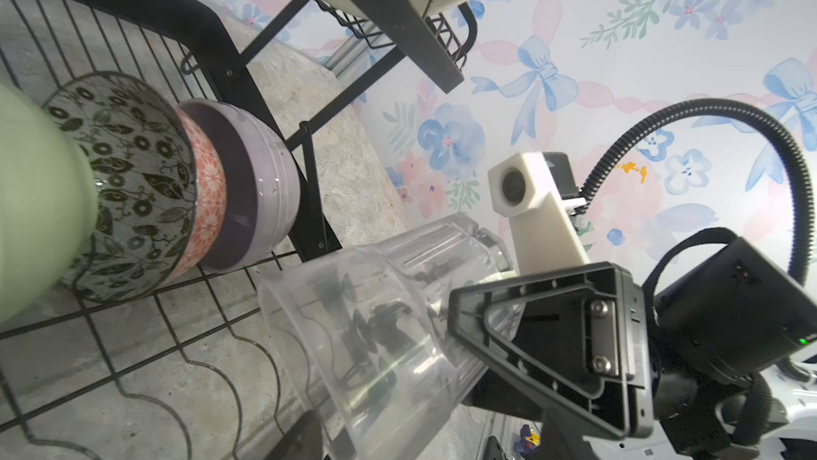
fingertips to the dish rack @ column 65, row 14 under 170 millimeters? Answer: nope
how far is the pale green bowl @ column 32, row 241 away from the gripper tips
(in mm) Answer: 155 millimeters
Fingertips to the pink-patterned bowl @ column 213, row 199, what's the distance (mm)? Answer: 168 millimeters
